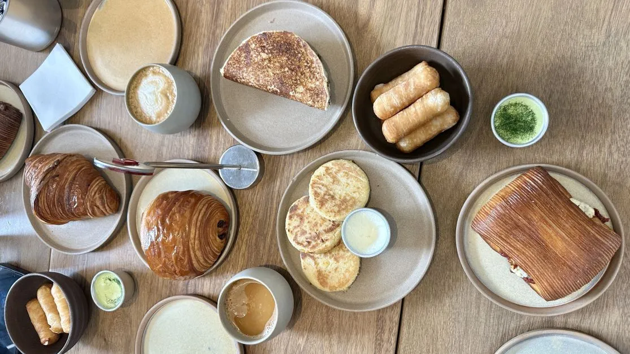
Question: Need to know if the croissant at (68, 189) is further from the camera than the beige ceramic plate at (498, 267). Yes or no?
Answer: yes

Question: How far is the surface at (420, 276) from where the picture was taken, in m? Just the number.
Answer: 0.503

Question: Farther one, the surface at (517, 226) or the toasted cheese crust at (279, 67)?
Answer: toasted cheese crust at (279, 67)

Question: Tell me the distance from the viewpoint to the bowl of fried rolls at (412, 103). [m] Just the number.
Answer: 0.476

